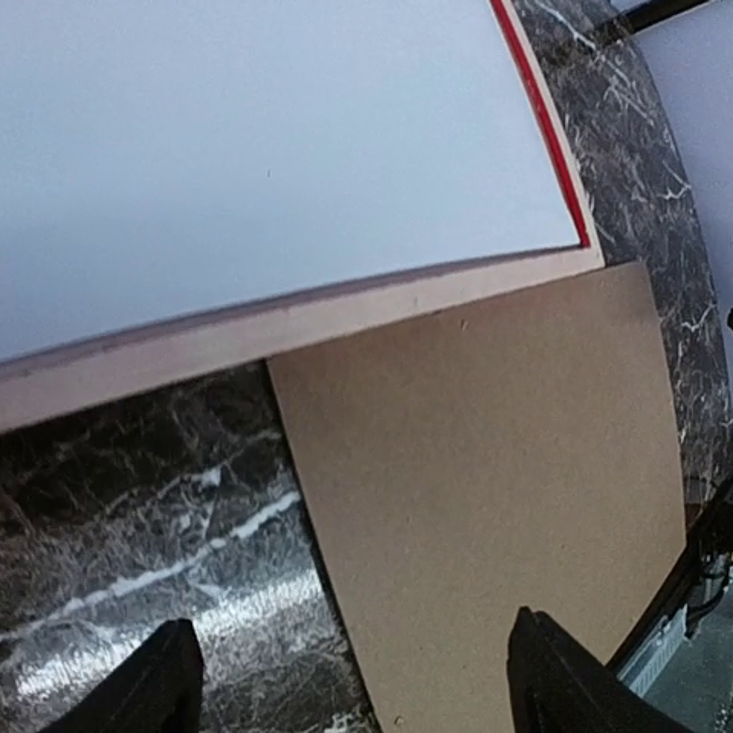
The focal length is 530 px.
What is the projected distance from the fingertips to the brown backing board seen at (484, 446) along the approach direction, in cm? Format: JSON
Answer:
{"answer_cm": 17.0}
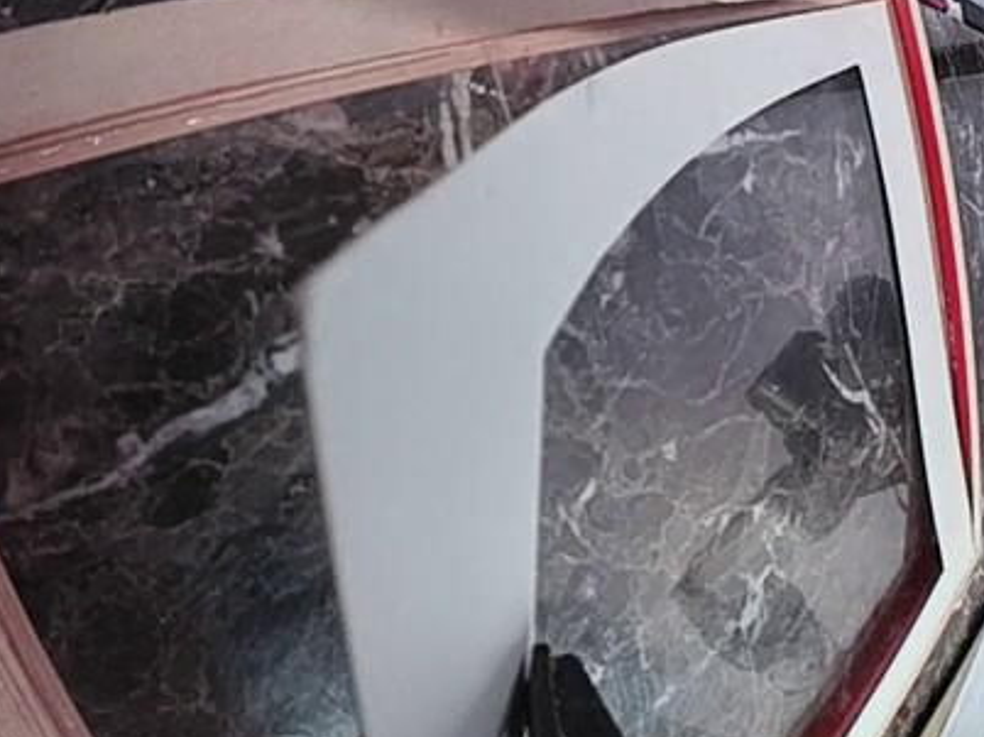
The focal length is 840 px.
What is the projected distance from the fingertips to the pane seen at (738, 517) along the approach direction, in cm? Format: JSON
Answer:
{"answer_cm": 13.5}
